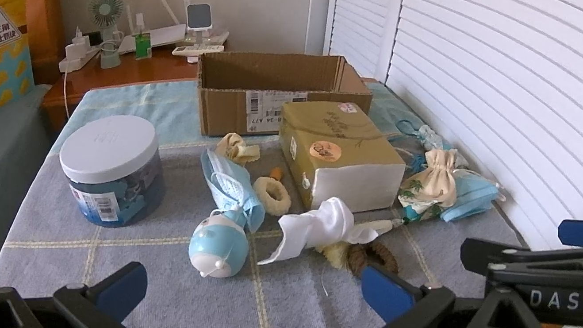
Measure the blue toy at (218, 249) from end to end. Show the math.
Physical size: about 5.4 cm
Edge pixels: (218, 209), (219, 278)
Apparent size = sqrt((219 - 218)^2 + (278 - 209)^2) = 69 px
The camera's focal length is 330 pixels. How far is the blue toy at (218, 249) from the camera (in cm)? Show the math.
Depth = focal length * physical size / apparent size = 330 * 5.4 / 69 = 25.8 cm
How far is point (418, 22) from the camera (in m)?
0.481
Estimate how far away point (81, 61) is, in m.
0.786
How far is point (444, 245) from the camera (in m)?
0.286
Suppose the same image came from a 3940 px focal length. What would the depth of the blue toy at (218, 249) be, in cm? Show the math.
Depth = focal length * physical size / apparent size = 3940 * 5.4 / 69 = 308.3 cm
